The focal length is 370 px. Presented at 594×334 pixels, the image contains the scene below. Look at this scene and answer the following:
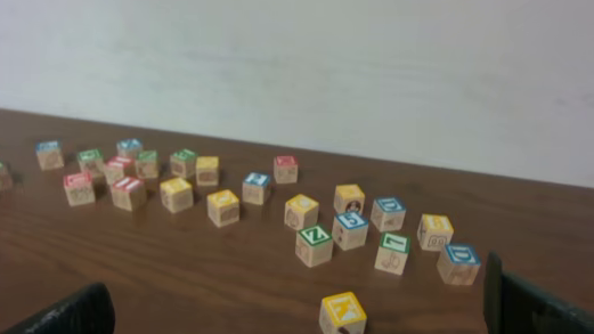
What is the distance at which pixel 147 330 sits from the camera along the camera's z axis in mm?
315

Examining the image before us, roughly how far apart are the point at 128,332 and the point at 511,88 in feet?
1.888

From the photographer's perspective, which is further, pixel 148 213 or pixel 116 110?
pixel 116 110

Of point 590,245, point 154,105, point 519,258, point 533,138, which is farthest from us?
point 154,105

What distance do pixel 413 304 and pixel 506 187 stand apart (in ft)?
1.052

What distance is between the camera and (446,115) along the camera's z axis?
1.902ft

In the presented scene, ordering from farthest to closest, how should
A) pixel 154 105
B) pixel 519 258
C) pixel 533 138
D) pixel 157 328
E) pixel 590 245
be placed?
pixel 154 105 → pixel 533 138 → pixel 590 245 → pixel 519 258 → pixel 157 328

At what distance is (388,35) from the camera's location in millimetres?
540

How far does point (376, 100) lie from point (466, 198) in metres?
0.200

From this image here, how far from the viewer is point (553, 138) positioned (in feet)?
1.861

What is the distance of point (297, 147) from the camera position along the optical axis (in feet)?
2.134

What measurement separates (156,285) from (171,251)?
0.050 metres

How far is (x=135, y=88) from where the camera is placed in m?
0.653

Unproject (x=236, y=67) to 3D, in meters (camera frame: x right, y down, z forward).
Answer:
(-0.098, -0.161, 0.603)

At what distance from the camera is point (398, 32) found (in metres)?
0.537

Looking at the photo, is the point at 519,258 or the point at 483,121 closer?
the point at 519,258

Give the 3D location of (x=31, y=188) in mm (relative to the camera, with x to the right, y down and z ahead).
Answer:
(-358, 29, 489)

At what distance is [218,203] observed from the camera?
0.437 meters

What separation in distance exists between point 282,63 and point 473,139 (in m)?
0.326

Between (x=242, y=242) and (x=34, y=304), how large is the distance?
205 mm

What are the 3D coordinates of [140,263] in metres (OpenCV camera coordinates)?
(-0.165, 0.102, 0.384)

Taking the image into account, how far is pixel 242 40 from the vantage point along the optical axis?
58.1 centimetres

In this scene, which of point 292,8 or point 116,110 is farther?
point 116,110
